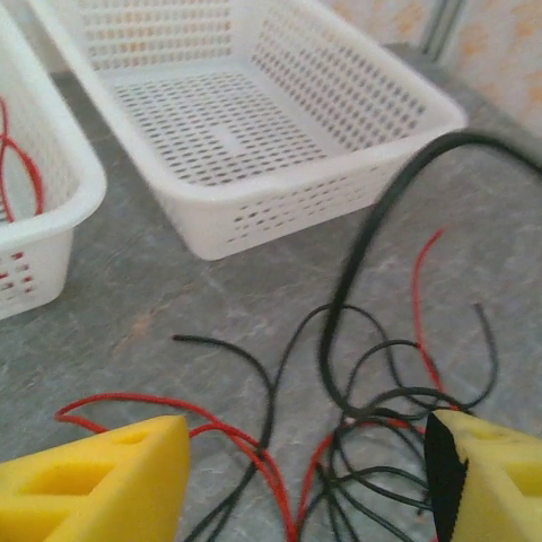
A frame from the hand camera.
**If the gripper moves 20 centimeters in the direction it points, is it still short of the basket located at (265, 119), or not?
[A] Yes [B] No**
[A] Yes

**Which way is the basket located at (265, 119) from the gripper, left or right?
[A] right [B] left**
[B] left

**From the end effector's own viewpoint, up or down to point at the basket located at (265, 119)?
[A] down [B] up**
[B] up

